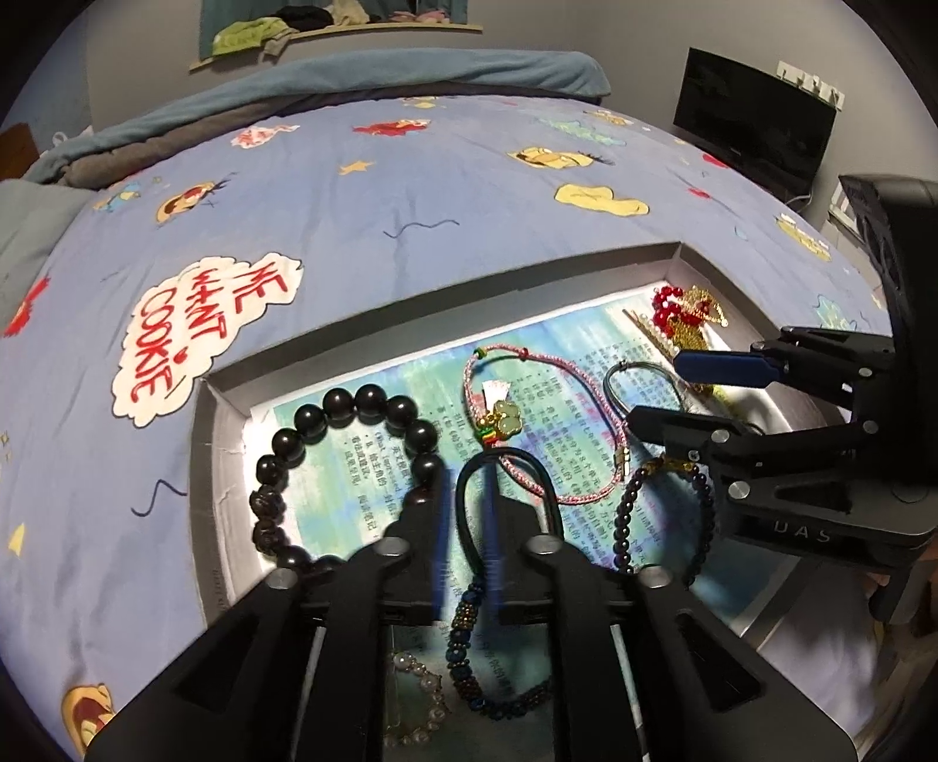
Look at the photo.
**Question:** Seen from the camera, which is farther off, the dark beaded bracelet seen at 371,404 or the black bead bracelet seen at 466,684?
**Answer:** The dark beaded bracelet

